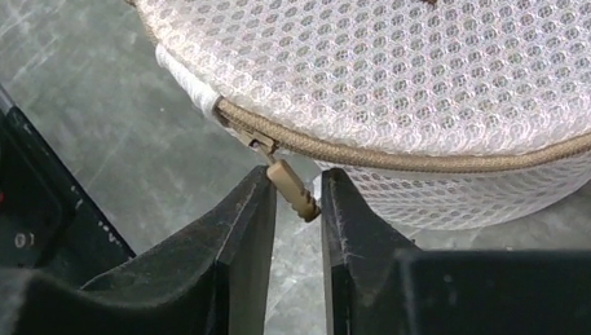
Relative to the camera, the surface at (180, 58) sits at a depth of 5.6 in.
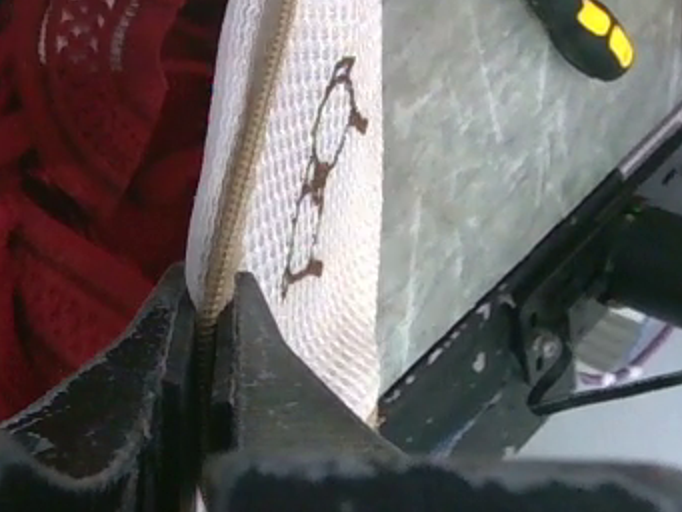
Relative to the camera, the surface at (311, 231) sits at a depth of 6.6 in.
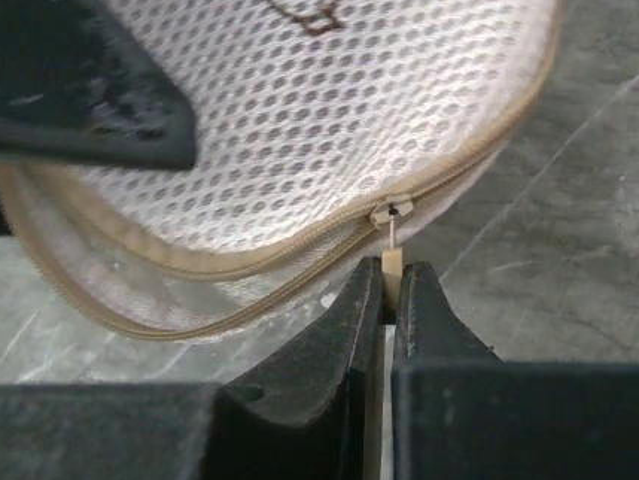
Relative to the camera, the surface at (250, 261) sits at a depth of 5.6 in.
